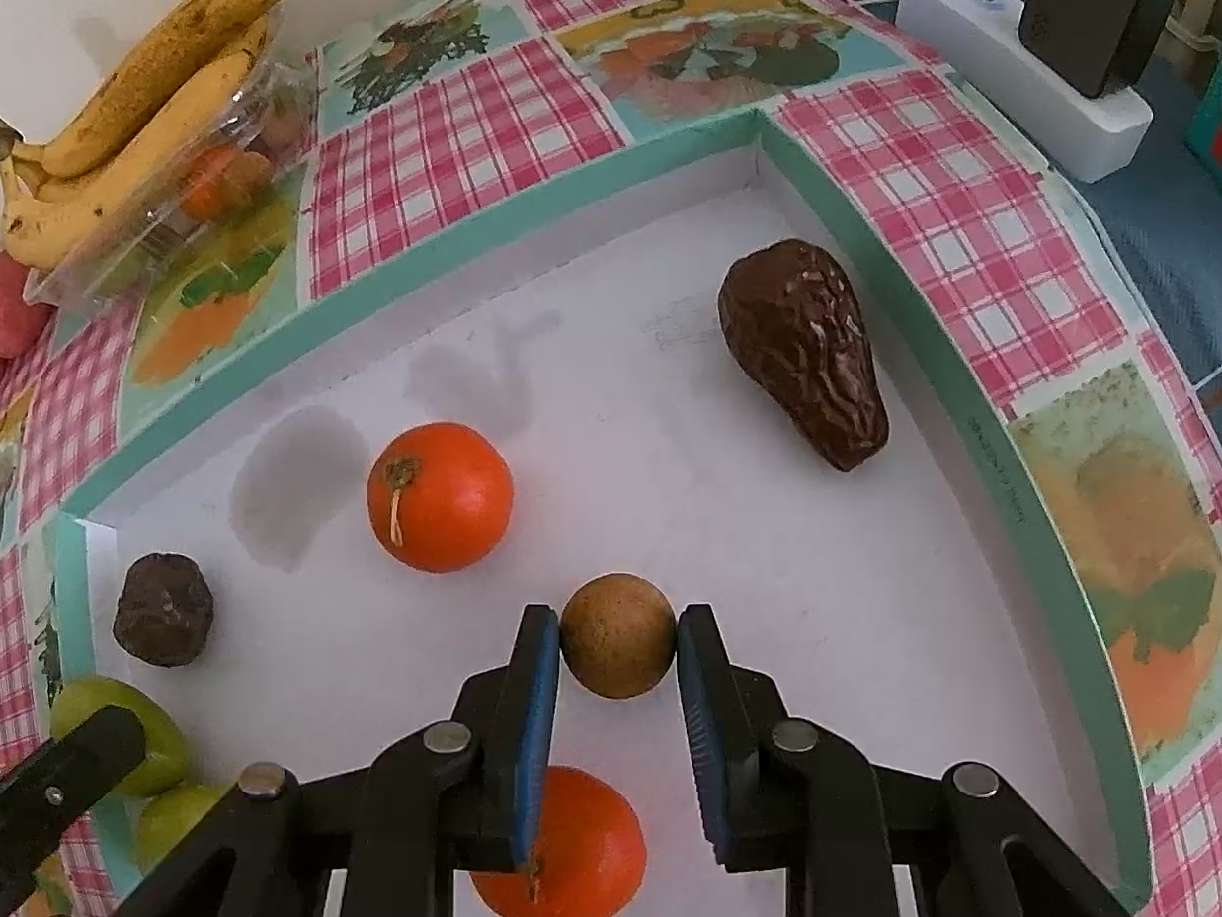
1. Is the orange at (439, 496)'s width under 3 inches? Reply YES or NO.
YES
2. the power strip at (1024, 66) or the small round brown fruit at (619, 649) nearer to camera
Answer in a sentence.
For the power strip at (1024, 66) versus the small round brown fruit at (619, 649), closer to the camera is the small round brown fruit.
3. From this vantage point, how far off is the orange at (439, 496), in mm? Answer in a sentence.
Along the camera's viewing axis, the orange at (439, 496) is 131 millimetres out.
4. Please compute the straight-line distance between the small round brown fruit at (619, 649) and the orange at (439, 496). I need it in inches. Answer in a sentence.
The straight-line distance between the small round brown fruit at (619, 649) and the orange at (439, 496) is 2.0 inches.
